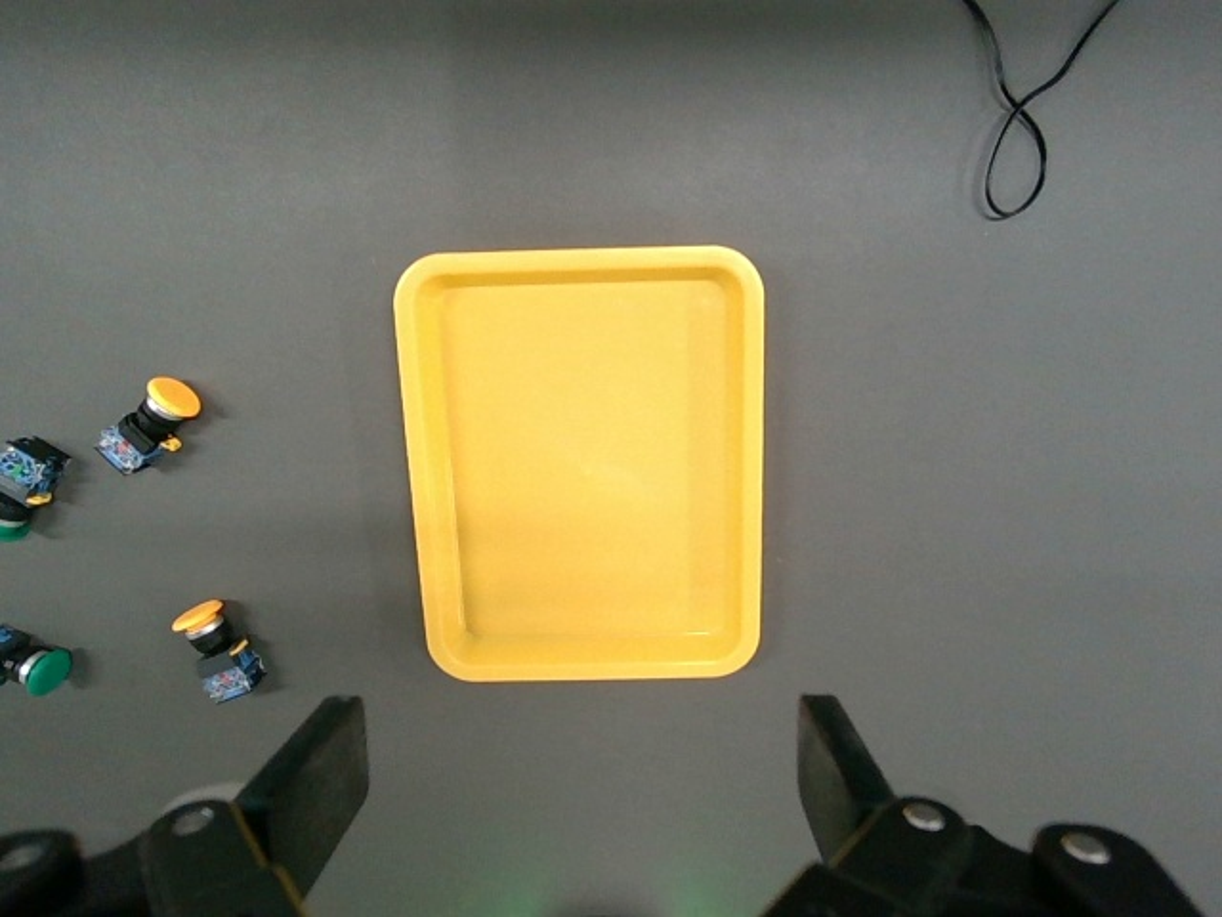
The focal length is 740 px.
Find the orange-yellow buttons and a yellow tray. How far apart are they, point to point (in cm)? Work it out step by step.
Orange-yellow buttons: pixel (149, 425), depth ≈ 56.4 cm
Yellow tray: pixel (573, 459), depth ≈ 58.1 cm
Offset in the image plane ≈ 32.6 cm
Depth offset = 58.1 - 56.4 = 1.7 cm
Distance = √(offset in the image plane² + depth offset²) = √(32.6² + 1.7²) = 32.6 cm
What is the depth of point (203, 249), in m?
0.554
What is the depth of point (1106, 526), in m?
0.585
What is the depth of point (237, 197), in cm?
54.5
